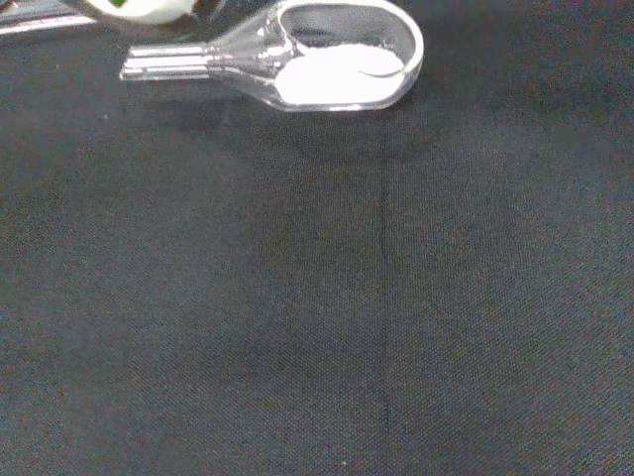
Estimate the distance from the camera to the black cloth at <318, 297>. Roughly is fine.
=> 178 millimetres
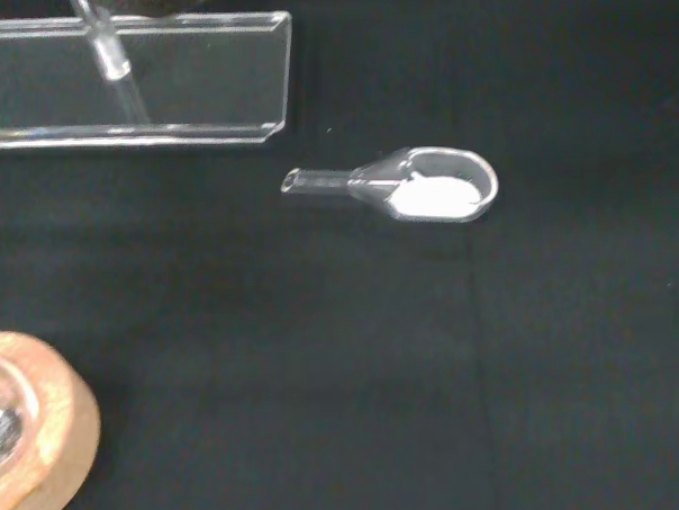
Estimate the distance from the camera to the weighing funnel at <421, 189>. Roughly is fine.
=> 349 millimetres
